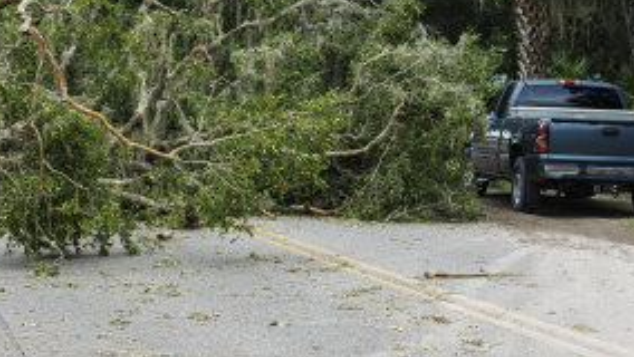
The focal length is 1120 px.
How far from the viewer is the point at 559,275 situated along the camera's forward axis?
1056cm

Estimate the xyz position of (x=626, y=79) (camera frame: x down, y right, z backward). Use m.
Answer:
(-2.77, 8.62, -30.92)

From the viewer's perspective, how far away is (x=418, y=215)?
1647 cm

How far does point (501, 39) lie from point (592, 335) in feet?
80.7

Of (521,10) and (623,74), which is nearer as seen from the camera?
(521,10)

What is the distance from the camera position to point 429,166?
53.7 feet

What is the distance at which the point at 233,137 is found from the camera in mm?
12930

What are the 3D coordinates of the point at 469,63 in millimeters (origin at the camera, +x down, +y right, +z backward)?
(-1776, 2363, -17146)

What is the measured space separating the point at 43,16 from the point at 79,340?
5.23 m

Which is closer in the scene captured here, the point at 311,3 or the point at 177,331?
the point at 177,331

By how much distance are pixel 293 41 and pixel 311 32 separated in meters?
0.60

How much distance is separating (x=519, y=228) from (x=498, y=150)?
3738 millimetres

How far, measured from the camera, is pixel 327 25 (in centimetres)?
1913

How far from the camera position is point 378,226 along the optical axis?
612 inches

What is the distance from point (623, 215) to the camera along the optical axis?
17.7 metres

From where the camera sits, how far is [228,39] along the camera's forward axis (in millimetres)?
20266

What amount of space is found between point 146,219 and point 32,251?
1546mm

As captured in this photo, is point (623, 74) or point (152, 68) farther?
point (623, 74)

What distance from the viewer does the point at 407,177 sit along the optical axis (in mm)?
16430

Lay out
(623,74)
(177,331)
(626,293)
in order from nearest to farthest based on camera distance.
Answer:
1. (177,331)
2. (626,293)
3. (623,74)

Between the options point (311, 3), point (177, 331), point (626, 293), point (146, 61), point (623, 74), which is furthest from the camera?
point (623, 74)

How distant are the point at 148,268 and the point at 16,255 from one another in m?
2.05

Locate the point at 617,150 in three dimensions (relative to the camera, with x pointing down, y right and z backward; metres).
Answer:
(-0.41, 4.38, -16.25)
